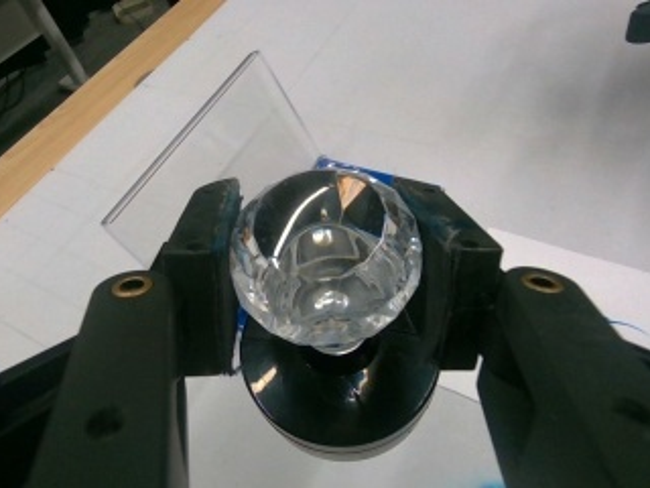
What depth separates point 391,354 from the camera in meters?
0.106

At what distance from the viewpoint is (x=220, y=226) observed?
90 millimetres

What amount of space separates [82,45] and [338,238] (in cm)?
226.1

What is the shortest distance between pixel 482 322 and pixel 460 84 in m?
0.313

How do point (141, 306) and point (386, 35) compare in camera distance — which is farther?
point (386, 35)

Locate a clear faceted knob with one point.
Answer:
(326, 257)

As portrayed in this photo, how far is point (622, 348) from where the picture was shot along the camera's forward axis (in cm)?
6.6

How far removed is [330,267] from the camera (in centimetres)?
9.6

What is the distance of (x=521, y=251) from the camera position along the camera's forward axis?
264 millimetres

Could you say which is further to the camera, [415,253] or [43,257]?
[43,257]

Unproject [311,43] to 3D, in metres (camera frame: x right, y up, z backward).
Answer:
(-0.013, 0.190, -0.417)

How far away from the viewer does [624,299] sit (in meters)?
0.241

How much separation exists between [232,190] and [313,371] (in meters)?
0.048

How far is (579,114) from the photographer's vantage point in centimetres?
32.3

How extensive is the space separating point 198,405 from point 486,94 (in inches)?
11.86

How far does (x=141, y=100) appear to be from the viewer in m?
0.397

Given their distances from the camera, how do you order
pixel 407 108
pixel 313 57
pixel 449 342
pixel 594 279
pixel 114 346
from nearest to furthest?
pixel 114 346
pixel 449 342
pixel 594 279
pixel 407 108
pixel 313 57

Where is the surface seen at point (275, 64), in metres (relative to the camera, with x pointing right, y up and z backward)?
(-0.047, 0.167, -0.404)
